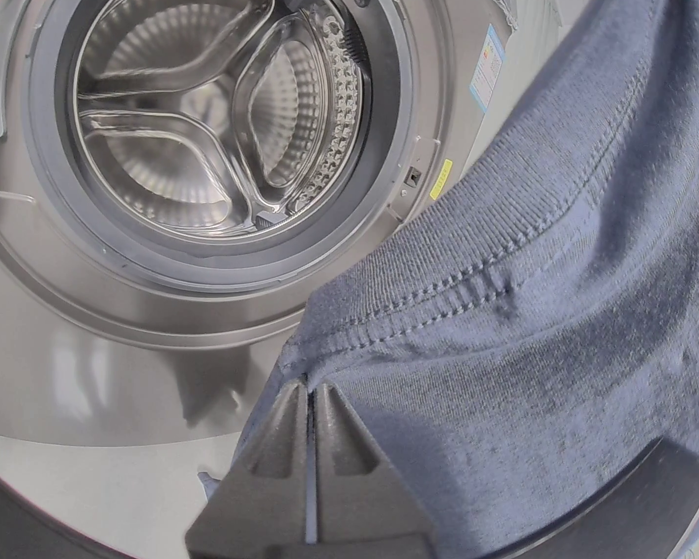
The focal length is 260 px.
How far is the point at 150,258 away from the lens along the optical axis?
16.1cm

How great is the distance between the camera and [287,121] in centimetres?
44.0

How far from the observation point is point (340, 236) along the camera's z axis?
0.891ft

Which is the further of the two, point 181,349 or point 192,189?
point 192,189

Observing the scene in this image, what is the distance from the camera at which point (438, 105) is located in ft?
0.83

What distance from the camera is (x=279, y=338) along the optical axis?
29.9 centimetres

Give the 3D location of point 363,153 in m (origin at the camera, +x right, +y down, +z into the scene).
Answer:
(0.019, -0.147, 0.278)

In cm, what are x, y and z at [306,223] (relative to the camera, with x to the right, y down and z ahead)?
(-5.1, -6.7, 29.7)

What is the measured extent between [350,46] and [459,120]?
6.57 inches

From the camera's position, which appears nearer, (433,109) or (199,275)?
(199,275)

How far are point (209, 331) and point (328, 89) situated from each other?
49.2 centimetres

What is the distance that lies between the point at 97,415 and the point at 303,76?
0.64m

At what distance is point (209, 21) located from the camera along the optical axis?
0.803 ft

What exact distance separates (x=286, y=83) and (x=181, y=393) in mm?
541

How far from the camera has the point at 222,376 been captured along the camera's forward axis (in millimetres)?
276

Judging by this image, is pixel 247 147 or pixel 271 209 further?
pixel 271 209

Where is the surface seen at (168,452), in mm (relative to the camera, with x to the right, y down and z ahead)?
(-255, 273, 287)

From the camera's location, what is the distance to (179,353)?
220mm

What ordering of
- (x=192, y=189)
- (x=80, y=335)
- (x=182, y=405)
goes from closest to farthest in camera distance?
(x=80, y=335) < (x=182, y=405) < (x=192, y=189)

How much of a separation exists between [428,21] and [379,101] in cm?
10.7

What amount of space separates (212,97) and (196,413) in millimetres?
492

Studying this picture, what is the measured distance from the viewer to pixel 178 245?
217 mm

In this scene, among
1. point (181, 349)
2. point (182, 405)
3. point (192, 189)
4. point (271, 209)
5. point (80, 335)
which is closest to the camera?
point (80, 335)
